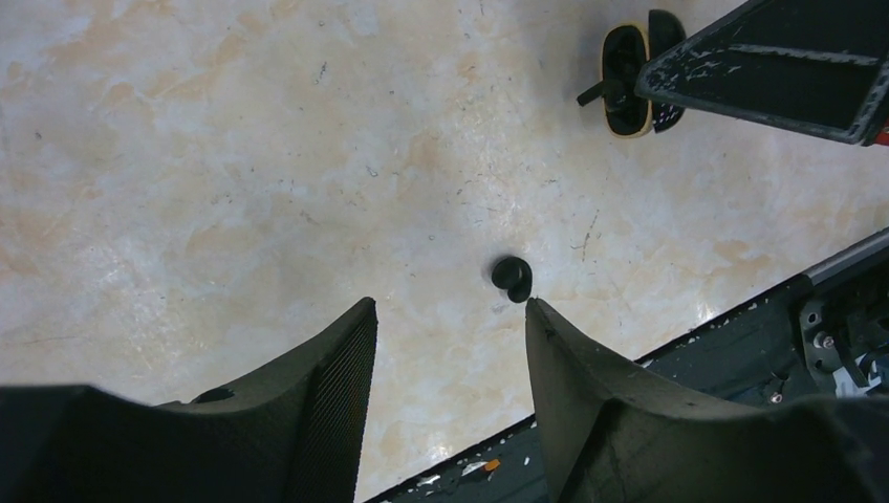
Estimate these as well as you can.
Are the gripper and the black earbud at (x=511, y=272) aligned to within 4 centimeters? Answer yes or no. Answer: no
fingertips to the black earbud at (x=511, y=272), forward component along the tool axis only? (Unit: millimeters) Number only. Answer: 71
